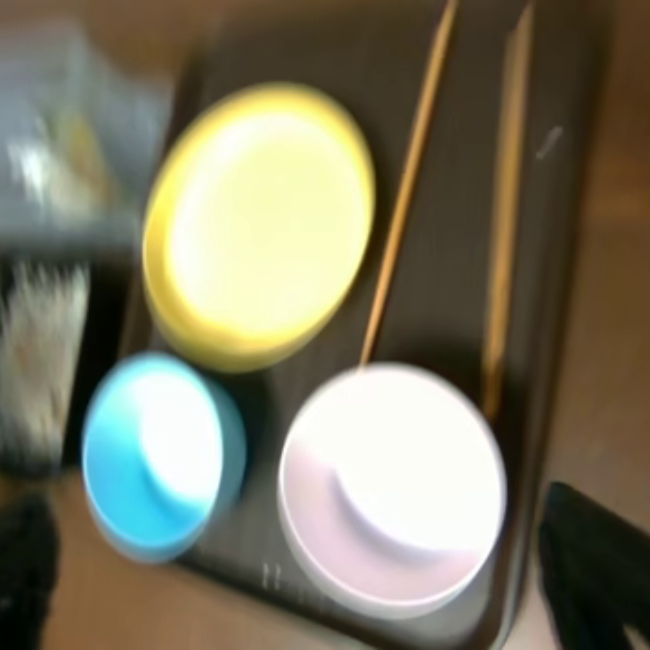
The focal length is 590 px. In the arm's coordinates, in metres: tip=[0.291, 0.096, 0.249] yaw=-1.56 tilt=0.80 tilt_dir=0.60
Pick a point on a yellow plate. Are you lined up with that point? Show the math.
Yellow plate: pixel (260, 208)
Going straight down, the gripper lands at: (521, 475)
Error right in the picture ≈ -0.159 m
Error up in the picture ≈ 0.179 m
Picture right, in the arm's axes = (cos(yaw), sin(yaw)) = (cos(-1.56), sin(-1.56)) = (0.011, -1.000)
Picture up, in the arm's axes = (-sin(yaw), cos(yaw)) = (1.000, 0.011)
Move = error right × picture right + error up × picture up = -0.159 × (0.011, -1.000) + 0.179 × (1.000, 0.011) = (0.177, 0.161) m
New position = tip + move = (0.291, 0.096) + (0.177, 0.161) = (0.468, 0.257) m
Length of the move = √(0.177² + 0.161²) = 0.239 m
Lined up (within 0.02 m)? 0.239 ≥ 0.02, so no
